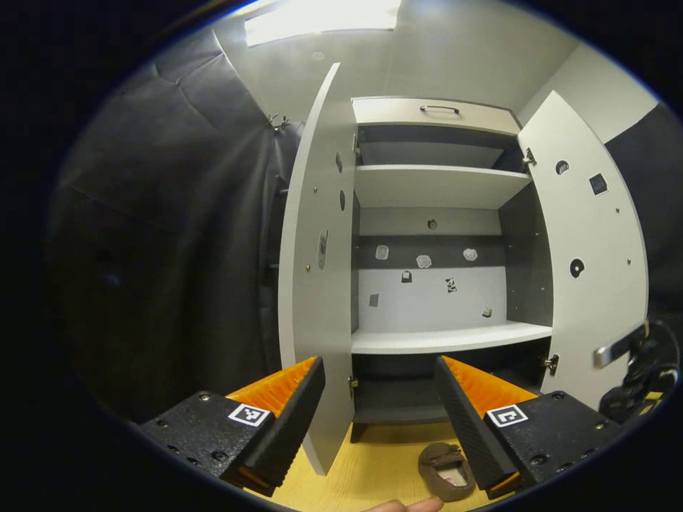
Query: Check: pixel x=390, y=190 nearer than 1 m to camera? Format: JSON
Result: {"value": true}
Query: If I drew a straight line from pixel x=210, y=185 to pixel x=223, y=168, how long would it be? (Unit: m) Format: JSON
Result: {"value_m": 0.099}
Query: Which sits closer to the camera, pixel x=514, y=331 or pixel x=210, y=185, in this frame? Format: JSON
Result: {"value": "pixel x=514, y=331"}
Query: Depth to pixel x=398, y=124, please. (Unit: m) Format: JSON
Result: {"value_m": 0.489}
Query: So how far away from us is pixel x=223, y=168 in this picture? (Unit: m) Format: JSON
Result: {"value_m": 0.665}
